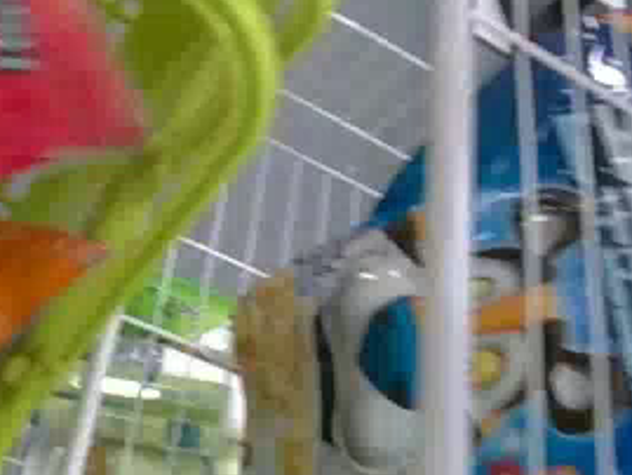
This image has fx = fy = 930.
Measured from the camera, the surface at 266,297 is 52.2 centimeters away.
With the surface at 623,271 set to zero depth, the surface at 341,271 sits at 8.7 centimeters.
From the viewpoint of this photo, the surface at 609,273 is 39.0 centimeters away.
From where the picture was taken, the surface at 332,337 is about 46.0 centimeters away.
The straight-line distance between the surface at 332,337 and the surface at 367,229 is 6.9 centimeters.
